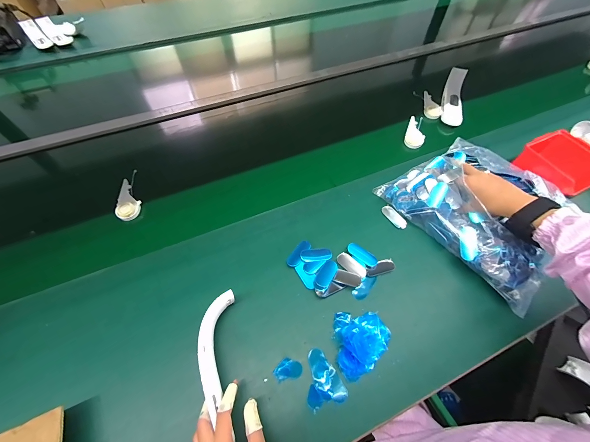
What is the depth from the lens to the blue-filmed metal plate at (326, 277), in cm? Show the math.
Edges: (334, 261), (315, 290)
Physical span parallel to the image plane: about 6.1 cm
Span in pixels = sqrt((334 - 315)^2 + (290 - 261)^2) = 35 px
Focal length: about 260 px
Distance = focal length * physical span / span in pixels = 260 * 6.1 / 35 = 45.3 cm
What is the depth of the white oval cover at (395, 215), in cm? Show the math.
Edges: (383, 206), (405, 228)
Physical span parallel to the image plane: about 6.3 cm
Span in pixels = sqrt((405 - 383)^2 + (228 - 206)^2) = 31 px
Distance = focal length * physical span / span in pixels = 260 * 6.3 / 31 = 52.8 cm
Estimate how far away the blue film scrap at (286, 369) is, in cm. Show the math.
Edges: (272, 371), (302, 371)
Physical span parallel to the image plane: about 4.4 cm
Span in pixels = 302 - 272 = 30 px
Distance = focal length * physical span / span in pixels = 260 * 4.4 / 30 = 38.1 cm
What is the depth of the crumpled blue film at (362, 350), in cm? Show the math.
Edges: (348, 313), (349, 381)
Physical span parallel to the image plane: about 10.3 cm
Span in pixels = sqrt((349 - 348)^2 + (381 - 313)^2) = 68 px
Distance = focal length * physical span / span in pixels = 260 * 10.3 / 68 = 39.4 cm
